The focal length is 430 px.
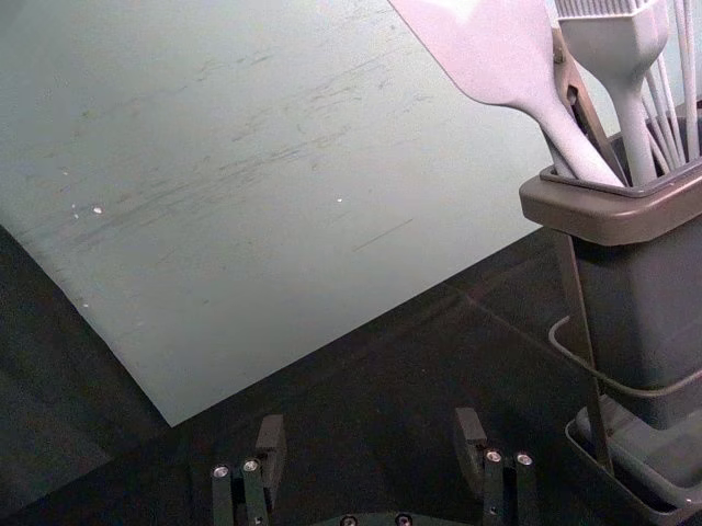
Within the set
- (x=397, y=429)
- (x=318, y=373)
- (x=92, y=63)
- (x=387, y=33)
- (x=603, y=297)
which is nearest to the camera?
(x=603, y=297)

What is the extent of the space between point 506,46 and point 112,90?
572mm

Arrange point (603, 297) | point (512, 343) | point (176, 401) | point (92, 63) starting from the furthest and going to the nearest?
point (176, 401)
point (92, 63)
point (512, 343)
point (603, 297)

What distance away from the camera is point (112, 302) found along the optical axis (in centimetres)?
64.2

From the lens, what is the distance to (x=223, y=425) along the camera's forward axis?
1.246ft

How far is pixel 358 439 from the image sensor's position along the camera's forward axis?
315mm

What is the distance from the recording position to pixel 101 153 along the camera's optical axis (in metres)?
0.580

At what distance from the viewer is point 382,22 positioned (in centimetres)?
64.7

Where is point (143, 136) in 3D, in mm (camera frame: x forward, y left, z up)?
(590, 288, 165)

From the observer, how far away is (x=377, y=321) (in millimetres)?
429

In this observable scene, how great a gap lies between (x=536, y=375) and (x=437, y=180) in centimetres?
50.1

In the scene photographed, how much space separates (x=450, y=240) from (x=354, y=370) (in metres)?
0.479

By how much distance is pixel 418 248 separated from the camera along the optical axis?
0.787 meters

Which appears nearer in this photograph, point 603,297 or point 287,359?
point 603,297

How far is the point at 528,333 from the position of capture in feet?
1.134

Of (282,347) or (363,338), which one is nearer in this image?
(363,338)

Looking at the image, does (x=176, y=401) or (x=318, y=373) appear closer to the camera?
(x=318, y=373)

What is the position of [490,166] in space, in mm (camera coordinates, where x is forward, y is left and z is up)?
(784, -251, 165)

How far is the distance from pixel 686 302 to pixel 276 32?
60.0 centimetres

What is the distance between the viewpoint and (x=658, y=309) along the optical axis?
161 millimetres

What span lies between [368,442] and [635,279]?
0.719ft

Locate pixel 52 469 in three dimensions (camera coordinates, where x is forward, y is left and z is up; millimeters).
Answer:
(562, 394, -280)

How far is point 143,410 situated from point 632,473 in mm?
654
